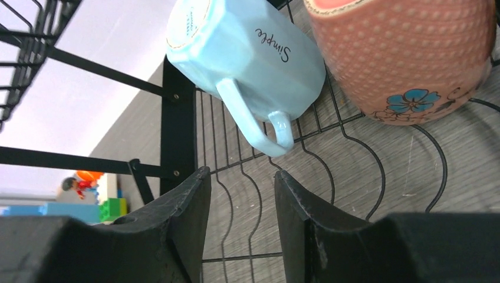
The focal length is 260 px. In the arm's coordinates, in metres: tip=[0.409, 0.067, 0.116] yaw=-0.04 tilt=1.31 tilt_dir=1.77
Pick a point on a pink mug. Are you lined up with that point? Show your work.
Pink mug: pixel (407, 48)
Going straight down, the gripper lands at: (319, 195)
Gap right in the image ≈ 0.093 m
Gap up in the image ≈ 0.039 m
Image right, in the arm's axes = (cos(yaw), sin(yaw)) = (cos(-0.04), sin(-0.04)) = (0.999, -0.040)
Image up, in the arm's axes = (-sin(yaw), cos(yaw)) = (0.040, 0.999)
Move = gap right * image right + gap up * image up = 0.093 * (0.999, -0.040) + 0.039 * (0.040, 0.999) = (0.094, 0.035) m
Goal = tip + move = (0.409, 0.067) + (0.094, 0.035) = (0.503, 0.102) m
Length of the move = sqrt(0.094^2 + 0.035^2) = 0.100 m
Lined up (within 0.02 m)? 0.100 >= 0.02, so no
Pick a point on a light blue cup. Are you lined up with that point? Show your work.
Light blue cup: pixel (240, 50)
Going straight down, the gripper lands at: (319, 195)
Gap right in the image ≈ 0.013 m, after correcting for the viewing angle (in raw pixels, the point is left of the landing spot)
Gap up in the image ≈ 0.072 m
Image right, in the arm's axes = (cos(yaw), sin(yaw)) = (cos(-0.04), sin(-0.04)) = (0.999, -0.040)
Image up, in the arm's axes = (-sin(yaw), cos(yaw)) = (0.040, 0.999)
Move = gap right * image right + gap up * image up = 0.013 * (0.999, -0.040) + 0.072 * (0.040, 0.999) = (0.016, 0.071) m
Goal = tip + move = (0.409, 0.067) + (0.016, 0.071) = (0.425, 0.138) m
Length of the move = sqrt(0.016^2 + 0.071^2) = 0.073 m
Lined up (within 0.02 m)? 0.073 >= 0.02, so no
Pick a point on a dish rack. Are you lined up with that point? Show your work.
Dish rack: pixel (191, 107)
Going straight down, the gripper lands at: (319, 195)
Gap right in the image ≈ -0.144 m
Gap up in the image ≈ 0.119 m
Image right, in the arm's axes = (cos(yaw), sin(yaw)) = (cos(-0.04), sin(-0.04)) = (0.999, -0.040)
Image up, in the arm's axes = (-sin(yaw), cos(yaw)) = (0.040, 0.999)
Move = gap right * image right + gap up * image up = -0.144 * (0.999, -0.040) + 0.119 * (0.040, 0.999) = (-0.139, 0.125) m
Goal = tip + move = (0.409, 0.067) + (-0.139, 0.125) = (0.270, 0.192) m
Length of the move = sqrt((-0.139)^2 + 0.125^2) = 0.187 m
Lined up (within 0.02 m)? 0.187 >= 0.02, so no
